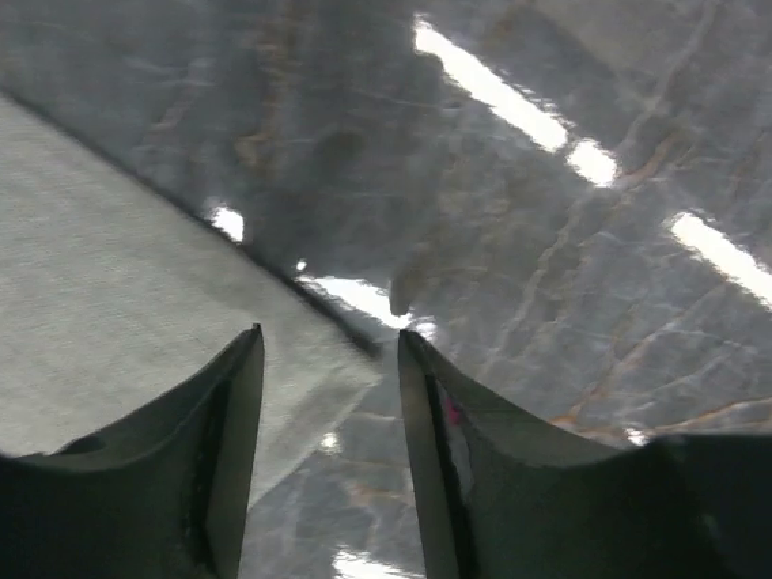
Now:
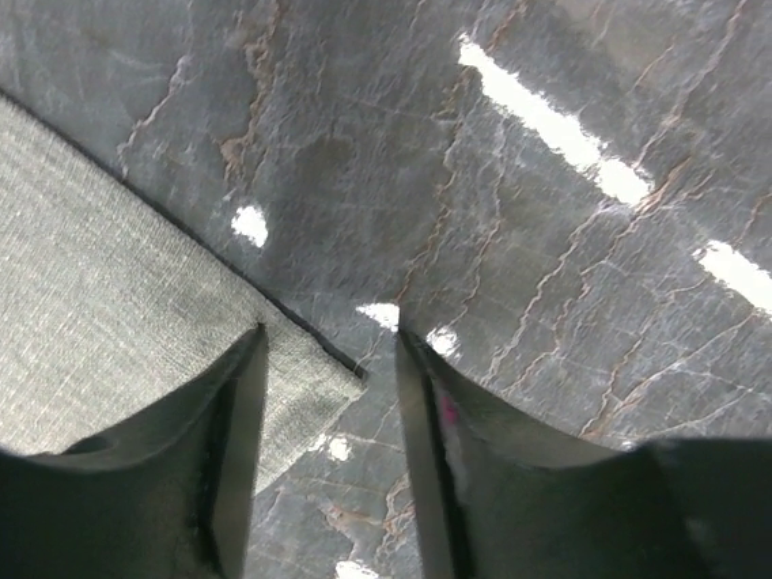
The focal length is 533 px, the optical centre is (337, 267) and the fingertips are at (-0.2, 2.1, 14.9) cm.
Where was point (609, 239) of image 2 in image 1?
[604, 212]
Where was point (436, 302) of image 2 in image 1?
[448, 280]
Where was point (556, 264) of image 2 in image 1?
[556, 238]
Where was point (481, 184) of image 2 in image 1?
[486, 166]
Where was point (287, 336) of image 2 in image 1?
[309, 325]
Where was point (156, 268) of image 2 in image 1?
[181, 262]
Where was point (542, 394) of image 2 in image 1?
[550, 362]
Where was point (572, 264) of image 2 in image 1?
[571, 237]
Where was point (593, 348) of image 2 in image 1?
[593, 315]
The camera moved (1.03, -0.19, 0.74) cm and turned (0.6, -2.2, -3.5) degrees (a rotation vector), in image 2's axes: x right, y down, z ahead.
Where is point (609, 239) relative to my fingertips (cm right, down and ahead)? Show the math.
In image 1: (604, 212)
Lens distortion: small
Without the rotation = (604, 212) rotated by (-0.6, 2.2, 3.5) degrees = (633, 234)
Parallax in x = 633 - 609 = 24 px
Pixels from centre = 633 - 337 = 296 px
Depth = (focal length * move right - pixels from centre * move ahead) / parallax = (533 * 1.03 - 296 * 0.74) / 24 = (548.99 - 219.04) / 24 = 329.95 / 24 = 13.7 cm
Right of the camera = (x - centre x) * depth / focal length = (609 - 337) * 13.7 / 533 = 7.0 cm
Down from the camera = (y - centre y) * depth / focal length = (239 - 267) * 13.7 / 533 = -0.7 cm
From the fingertips = (right, down, depth) - fingertips = (7.0, -0.7, 13.7) - (-0.2, 2.1, 14.9) = (7.2, -2.8, -1.2) cm
Between the fingers? no
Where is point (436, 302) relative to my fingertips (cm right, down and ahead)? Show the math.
In image 1: (448, 280)
Lens distortion: small
Without the rotation = (448, 280) rotated by (-0.6, 2.2, 3.5) degrees = (468, 293)
Parallax in x = 468 - 436 = 32 px
Pixels from centre = 468 - 337 = 131 px
Depth = (focal length * move right - pixels from centre * move ahead) / parallax = (533 * 1.03 - 131 * 0.74) / 32 = (548.99 - 96.94) / 32 = 452.05 / 32 = 14.1 cm
Right of the camera = (x - centre x) * depth / focal length = (436 - 337) * 14.1 / 533 = 2.6 cm
Down from the camera = (y - centre y) * depth / focal length = (302 - 267) * 14.1 / 533 = 0.9 cm
From the fingertips = (right, down, depth) - fingertips = (2.6, 0.9, 14.1) - (-0.2, 2.1, 14.9) = (2.8, -1.2, -0.8) cm
Between the fingers? maybe
